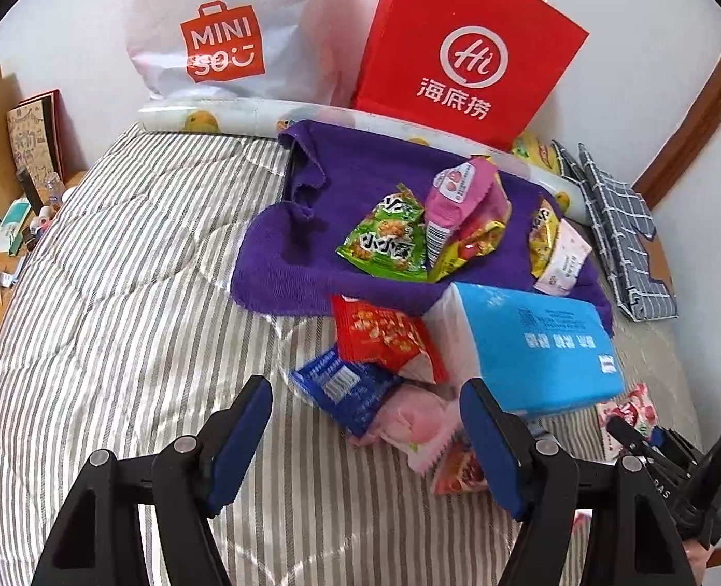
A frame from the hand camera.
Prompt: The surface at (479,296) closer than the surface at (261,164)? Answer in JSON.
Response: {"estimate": true}

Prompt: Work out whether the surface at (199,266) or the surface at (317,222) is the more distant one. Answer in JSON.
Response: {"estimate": "surface at (317,222)"}

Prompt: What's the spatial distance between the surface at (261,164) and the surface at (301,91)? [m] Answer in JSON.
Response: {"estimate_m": 0.103}

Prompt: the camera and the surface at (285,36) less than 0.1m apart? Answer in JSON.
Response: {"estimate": false}

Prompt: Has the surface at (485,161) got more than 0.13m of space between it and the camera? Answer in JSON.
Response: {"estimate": true}

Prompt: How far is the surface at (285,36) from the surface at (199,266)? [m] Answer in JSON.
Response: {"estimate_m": 0.246}

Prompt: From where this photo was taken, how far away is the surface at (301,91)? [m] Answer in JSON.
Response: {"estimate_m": 0.307}

